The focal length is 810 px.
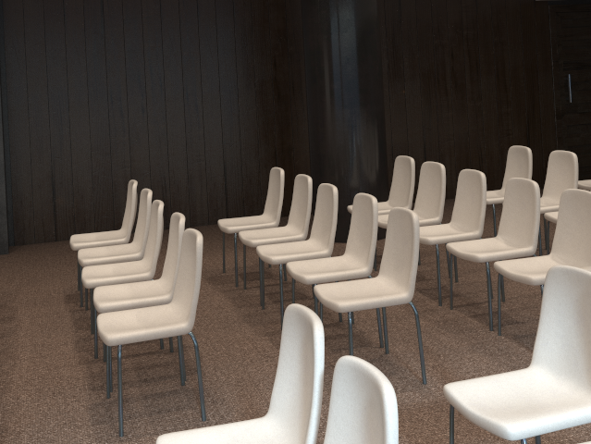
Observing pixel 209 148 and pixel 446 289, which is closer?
pixel 446 289

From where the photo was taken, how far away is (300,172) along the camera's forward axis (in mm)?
9732

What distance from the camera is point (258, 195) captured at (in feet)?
31.5

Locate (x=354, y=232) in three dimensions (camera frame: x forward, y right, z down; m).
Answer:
(5.49, 0.39, 0.06)

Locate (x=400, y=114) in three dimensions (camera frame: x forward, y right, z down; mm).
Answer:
(10025, 1296, -1324)

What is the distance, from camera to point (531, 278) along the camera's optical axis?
4.83 m

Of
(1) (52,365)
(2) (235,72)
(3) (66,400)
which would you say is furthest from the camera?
(2) (235,72)

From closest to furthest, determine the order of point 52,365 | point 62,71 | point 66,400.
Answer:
point 66,400
point 52,365
point 62,71

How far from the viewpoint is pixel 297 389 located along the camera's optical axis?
3003mm

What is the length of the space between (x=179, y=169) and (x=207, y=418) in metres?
5.24

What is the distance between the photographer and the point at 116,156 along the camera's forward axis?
9.01 meters

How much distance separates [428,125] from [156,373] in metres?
6.13

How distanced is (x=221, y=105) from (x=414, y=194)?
2706 millimetres

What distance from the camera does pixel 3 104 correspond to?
855 cm

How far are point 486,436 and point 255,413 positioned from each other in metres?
1.14

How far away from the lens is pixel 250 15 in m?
9.23

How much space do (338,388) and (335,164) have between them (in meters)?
5.67

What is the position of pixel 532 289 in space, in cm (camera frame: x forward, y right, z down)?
(633, 176, 48)

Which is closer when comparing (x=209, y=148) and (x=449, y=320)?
(x=449, y=320)

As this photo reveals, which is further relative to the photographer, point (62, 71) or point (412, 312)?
point (62, 71)

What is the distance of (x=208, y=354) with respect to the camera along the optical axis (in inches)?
206

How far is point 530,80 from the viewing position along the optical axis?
10.5m

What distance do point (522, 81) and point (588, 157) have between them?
4.73 feet
